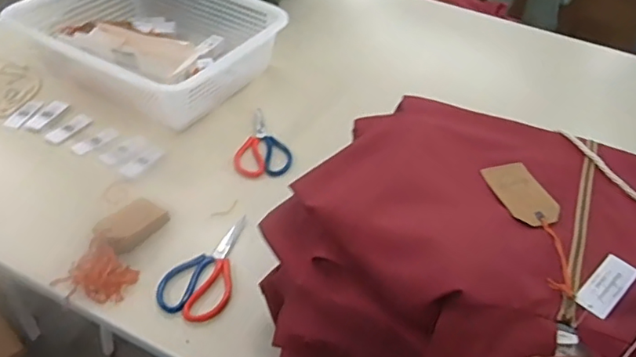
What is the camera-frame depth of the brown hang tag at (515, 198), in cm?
62.9
